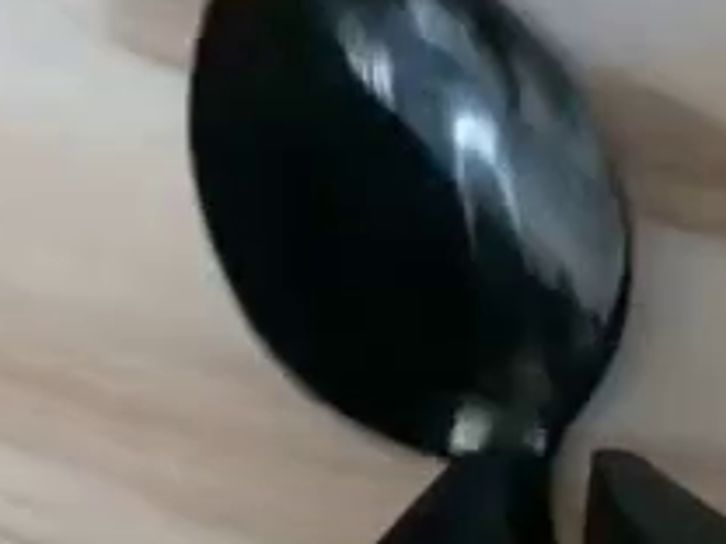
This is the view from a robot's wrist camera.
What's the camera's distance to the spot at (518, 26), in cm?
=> 10.7 centimeters.
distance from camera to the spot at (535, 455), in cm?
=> 10.8 centimeters.
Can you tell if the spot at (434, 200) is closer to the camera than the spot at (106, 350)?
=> Yes.
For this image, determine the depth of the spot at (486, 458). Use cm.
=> 9.9 centimeters.
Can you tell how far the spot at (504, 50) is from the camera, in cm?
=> 10.4 centimeters.
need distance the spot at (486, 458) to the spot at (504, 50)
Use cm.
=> 3.7 centimeters.
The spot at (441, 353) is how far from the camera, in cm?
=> 10.8 centimeters.
